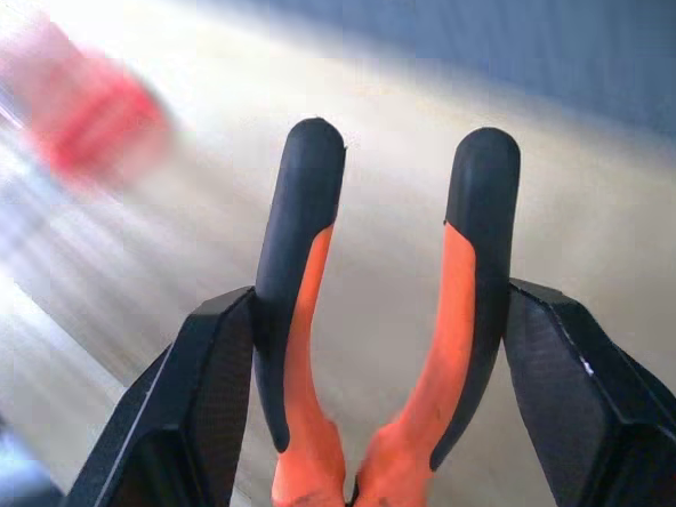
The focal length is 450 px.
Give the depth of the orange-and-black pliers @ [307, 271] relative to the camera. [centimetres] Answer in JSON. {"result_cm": 9.1}
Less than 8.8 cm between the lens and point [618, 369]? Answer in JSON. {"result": true}
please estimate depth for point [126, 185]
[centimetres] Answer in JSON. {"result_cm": 25.8}
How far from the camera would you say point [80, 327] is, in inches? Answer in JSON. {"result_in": 9.1}
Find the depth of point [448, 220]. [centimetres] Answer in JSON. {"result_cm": 9.4}
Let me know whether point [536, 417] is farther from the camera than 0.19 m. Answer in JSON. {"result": false}
